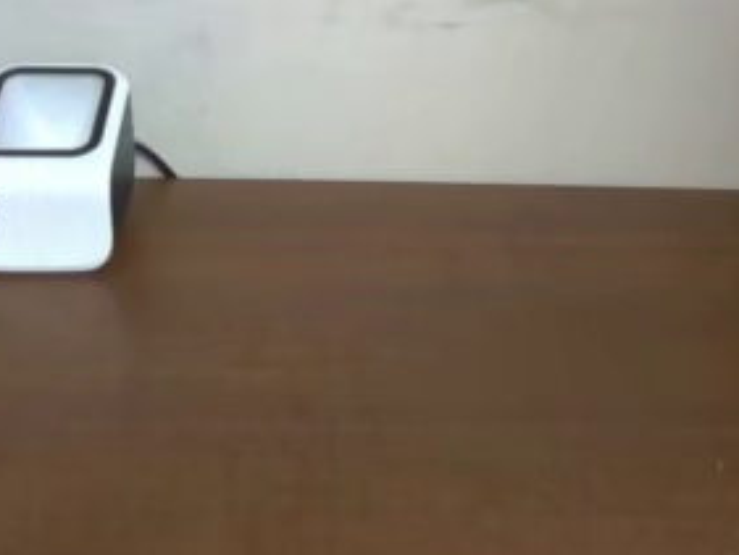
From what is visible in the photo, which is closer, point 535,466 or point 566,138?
point 535,466

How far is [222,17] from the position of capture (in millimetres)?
570

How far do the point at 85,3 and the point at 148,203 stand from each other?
0.137m

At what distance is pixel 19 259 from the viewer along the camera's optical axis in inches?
19.14

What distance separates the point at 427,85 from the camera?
595 millimetres

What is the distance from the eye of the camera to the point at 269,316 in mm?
461

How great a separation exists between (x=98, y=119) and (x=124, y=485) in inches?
9.68

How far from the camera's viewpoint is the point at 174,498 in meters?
0.340

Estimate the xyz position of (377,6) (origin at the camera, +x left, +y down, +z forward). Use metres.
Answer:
(-0.005, -0.180, 0.567)

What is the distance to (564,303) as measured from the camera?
0.481m

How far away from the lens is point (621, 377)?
0.421 m

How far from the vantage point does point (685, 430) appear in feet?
1.270

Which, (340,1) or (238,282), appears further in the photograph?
(340,1)

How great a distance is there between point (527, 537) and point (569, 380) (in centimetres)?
11.0

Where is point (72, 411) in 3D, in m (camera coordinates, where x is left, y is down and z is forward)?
(0.134, 0.060, 0.386)

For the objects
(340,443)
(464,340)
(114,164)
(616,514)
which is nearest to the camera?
(616,514)

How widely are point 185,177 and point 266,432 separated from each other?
0.301 metres

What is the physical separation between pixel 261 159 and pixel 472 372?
0.894ft

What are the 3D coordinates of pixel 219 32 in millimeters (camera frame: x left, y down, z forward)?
(101, -165, 575)

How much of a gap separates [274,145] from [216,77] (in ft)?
0.206

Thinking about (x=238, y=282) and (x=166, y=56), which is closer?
(x=238, y=282)

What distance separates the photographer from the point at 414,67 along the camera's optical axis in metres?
0.588

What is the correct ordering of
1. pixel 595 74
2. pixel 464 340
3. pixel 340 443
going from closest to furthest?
1. pixel 340 443
2. pixel 464 340
3. pixel 595 74
